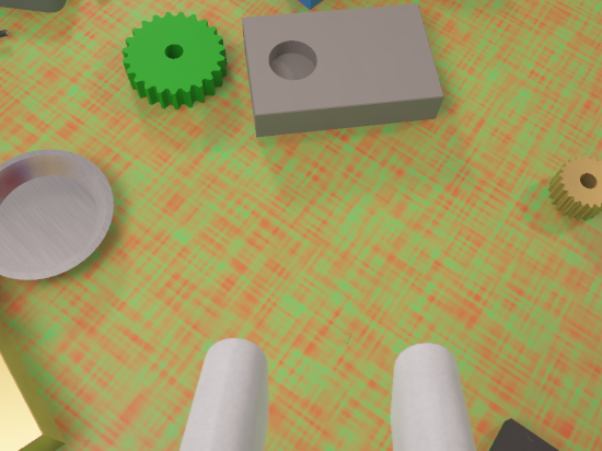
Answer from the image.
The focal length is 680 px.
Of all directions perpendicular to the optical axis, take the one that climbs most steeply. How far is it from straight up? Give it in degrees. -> 67
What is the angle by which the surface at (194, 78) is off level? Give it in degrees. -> 0
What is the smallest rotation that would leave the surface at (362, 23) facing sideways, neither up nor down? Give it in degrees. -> 90
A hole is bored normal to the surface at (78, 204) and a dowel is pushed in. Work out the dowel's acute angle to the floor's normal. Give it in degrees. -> 0
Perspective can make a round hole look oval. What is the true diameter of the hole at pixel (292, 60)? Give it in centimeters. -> 2.6
